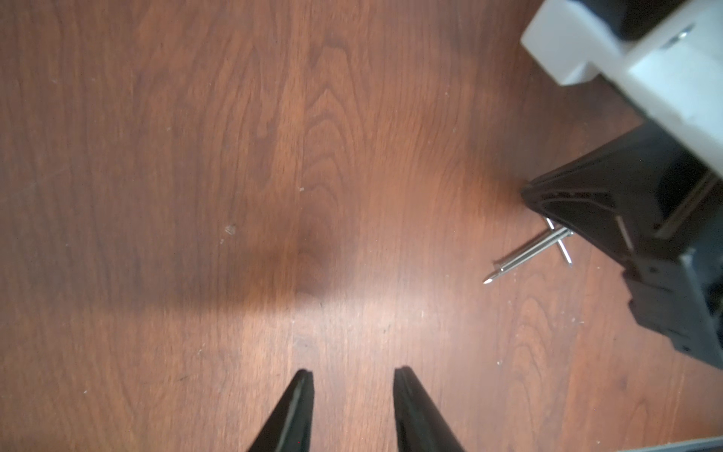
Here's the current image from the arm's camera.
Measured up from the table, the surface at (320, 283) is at 0 millimeters.
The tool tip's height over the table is 67 millimeters.
